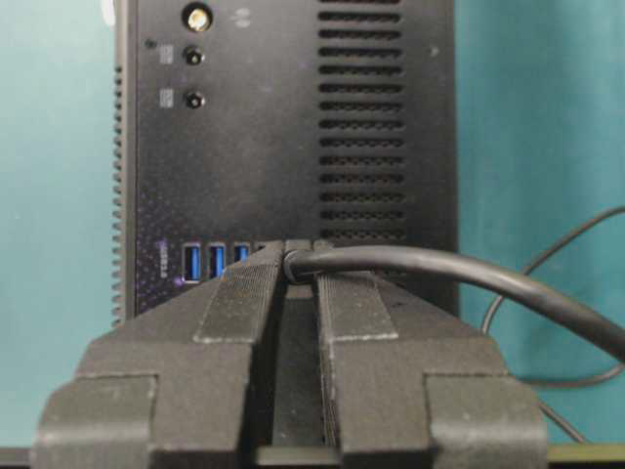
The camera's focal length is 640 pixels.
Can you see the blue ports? yes
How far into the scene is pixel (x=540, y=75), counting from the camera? Seen from the camera, pixel (x=540, y=75) lies at a depth of 42.7 cm.
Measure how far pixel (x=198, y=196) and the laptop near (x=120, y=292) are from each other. I can't answer that: there isn't a laptop in the photo.
